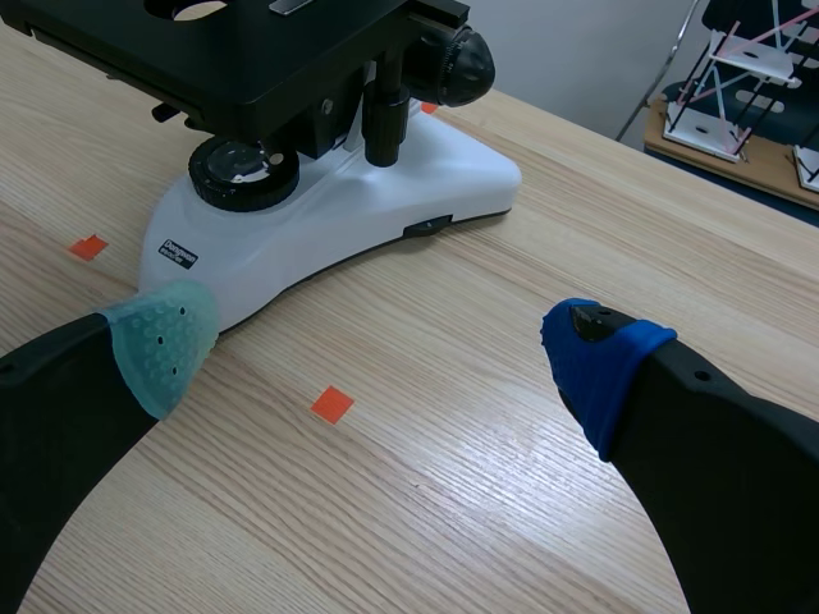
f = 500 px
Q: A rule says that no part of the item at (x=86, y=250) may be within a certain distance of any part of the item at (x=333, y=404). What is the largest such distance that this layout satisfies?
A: 20 centimetres
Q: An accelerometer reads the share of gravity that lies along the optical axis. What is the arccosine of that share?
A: 35°
